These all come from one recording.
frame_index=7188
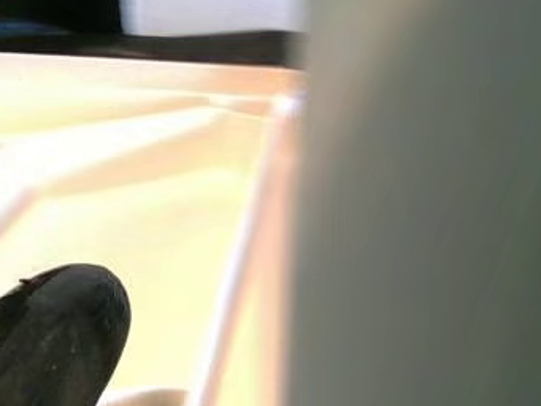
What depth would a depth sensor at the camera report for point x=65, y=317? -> Approx. 7.6 centimetres.
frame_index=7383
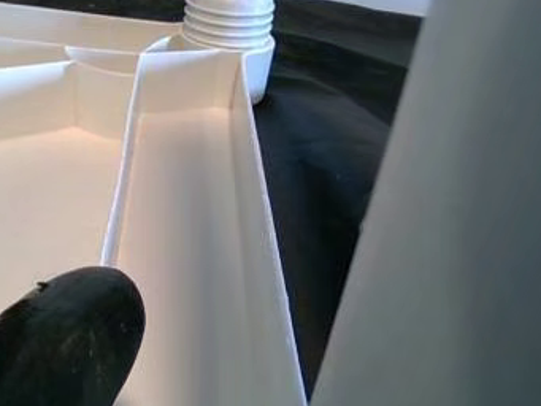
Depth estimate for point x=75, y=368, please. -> Approx. 7.7 centimetres.
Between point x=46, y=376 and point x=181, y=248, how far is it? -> Approx. 15.9 centimetres.
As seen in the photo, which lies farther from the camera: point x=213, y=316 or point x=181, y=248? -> Point x=181, y=248.
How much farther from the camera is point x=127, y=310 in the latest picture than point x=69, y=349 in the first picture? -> 2.6 centimetres.
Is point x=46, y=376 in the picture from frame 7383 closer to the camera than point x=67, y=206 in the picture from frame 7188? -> Yes.
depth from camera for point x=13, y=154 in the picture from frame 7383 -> Approx. 27.1 centimetres.
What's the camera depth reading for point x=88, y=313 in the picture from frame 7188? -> Approx. 8.5 centimetres.
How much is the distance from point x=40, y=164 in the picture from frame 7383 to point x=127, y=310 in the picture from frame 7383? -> Approx. 18.6 centimetres.
